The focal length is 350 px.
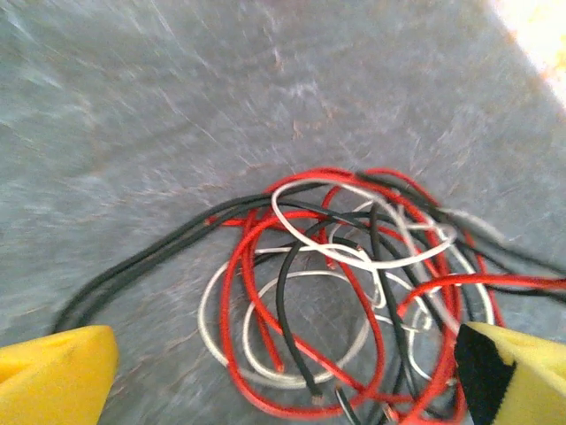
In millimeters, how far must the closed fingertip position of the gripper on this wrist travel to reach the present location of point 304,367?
41

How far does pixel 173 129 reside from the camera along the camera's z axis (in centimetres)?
16.7

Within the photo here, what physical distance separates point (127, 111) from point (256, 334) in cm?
11.6

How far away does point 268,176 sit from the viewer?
0.180m

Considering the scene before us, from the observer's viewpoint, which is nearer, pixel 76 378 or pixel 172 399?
pixel 76 378

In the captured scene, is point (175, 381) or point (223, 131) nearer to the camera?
point (175, 381)

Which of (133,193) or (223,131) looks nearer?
(133,193)

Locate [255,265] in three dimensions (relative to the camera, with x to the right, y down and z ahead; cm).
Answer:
(-1.0, 2.3, 15.4)

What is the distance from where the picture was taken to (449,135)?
0.908 feet

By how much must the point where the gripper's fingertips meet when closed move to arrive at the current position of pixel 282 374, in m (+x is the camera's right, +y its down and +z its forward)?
(0.000, 0.030, 0.046)

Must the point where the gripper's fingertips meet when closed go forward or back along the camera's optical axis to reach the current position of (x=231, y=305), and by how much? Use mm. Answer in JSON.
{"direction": "forward", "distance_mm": 50}

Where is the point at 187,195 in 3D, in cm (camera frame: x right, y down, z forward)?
(-4.1, -0.8, 15.6)

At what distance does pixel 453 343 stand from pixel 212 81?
186 mm

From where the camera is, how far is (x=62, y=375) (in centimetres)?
7.5

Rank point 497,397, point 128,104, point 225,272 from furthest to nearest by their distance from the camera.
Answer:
point 128,104 → point 225,272 → point 497,397

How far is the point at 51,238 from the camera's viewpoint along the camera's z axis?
125mm

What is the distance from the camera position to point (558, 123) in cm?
39.0

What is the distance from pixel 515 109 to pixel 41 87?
1.332ft

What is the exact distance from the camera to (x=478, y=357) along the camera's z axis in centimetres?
8.2

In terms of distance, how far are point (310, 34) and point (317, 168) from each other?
4.64 inches

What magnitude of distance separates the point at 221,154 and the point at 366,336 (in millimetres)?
113

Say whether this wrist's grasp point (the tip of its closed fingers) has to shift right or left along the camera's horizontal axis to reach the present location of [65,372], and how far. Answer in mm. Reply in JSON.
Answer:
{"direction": "left", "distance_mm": 48}

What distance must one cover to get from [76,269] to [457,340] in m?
0.126

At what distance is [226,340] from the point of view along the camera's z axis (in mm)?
133

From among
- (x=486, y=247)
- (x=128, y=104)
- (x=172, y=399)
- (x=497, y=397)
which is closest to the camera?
(x=497, y=397)

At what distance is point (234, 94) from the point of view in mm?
194

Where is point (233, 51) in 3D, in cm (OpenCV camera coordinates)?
(-2.7, -9.7, 20.8)
